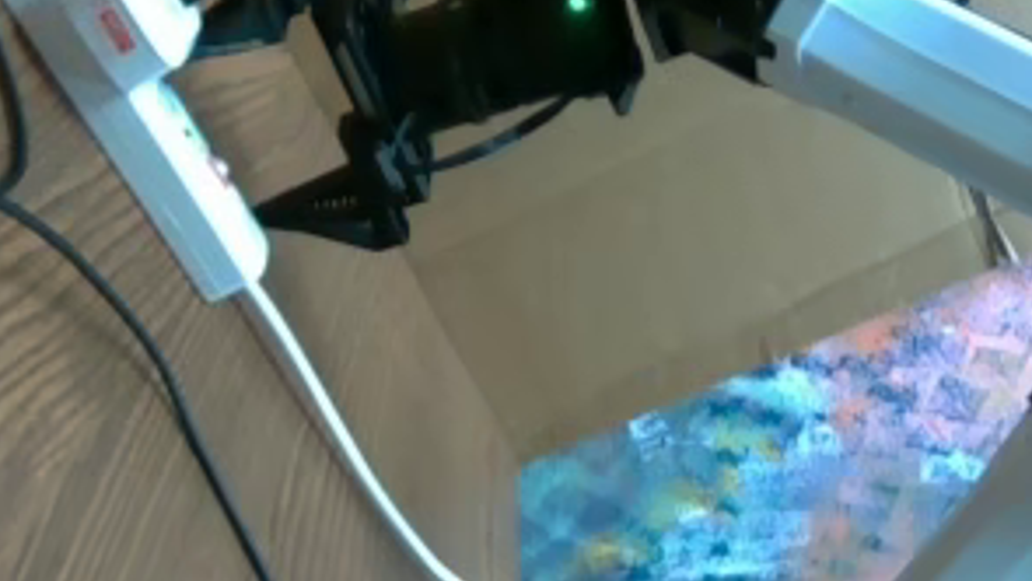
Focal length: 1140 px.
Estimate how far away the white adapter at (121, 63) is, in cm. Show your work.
Physical span ≈ 6.3 cm
Edges: (70, 97), (196, 15)
Span in pixels = √((196 − 70)² + (97 − 15)²) = 150 px
Distance = focal length × physical span / span in pixels = 1140 × 6.3 / 150 = 47.9 cm
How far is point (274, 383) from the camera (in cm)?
57.1
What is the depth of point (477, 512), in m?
0.838
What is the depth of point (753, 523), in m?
1.099
